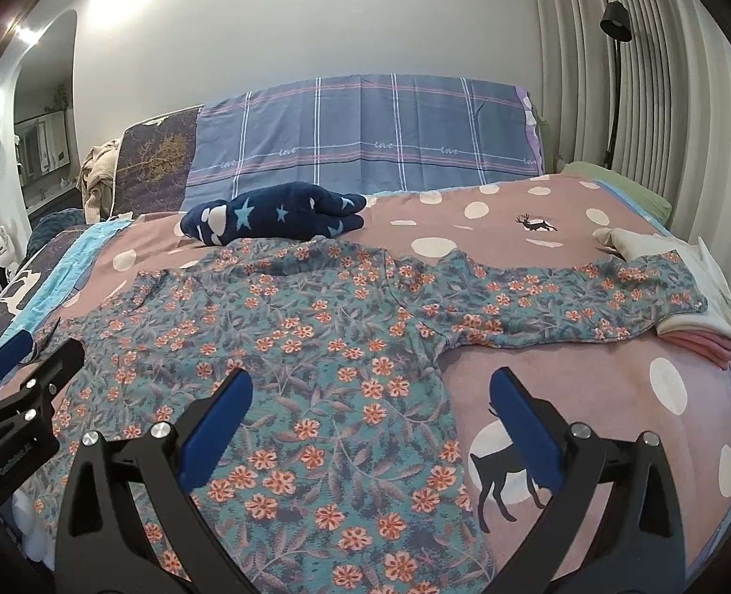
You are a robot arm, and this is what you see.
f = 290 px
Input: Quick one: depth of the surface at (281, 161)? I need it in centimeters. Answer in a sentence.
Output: It's 95.4 cm away.
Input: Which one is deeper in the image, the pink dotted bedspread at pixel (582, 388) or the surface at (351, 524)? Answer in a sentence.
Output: The pink dotted bedspread at pixel (582, 388) is the more distant one.
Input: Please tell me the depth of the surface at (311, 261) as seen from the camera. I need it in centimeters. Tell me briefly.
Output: 38.7 cm.
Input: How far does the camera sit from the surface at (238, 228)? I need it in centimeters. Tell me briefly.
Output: 47.1 cm, roughly.
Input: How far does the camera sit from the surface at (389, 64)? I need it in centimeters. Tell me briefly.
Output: Approximately 96.4 cm.
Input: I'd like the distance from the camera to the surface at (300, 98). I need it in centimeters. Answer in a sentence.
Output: It's 94.0 cm away.
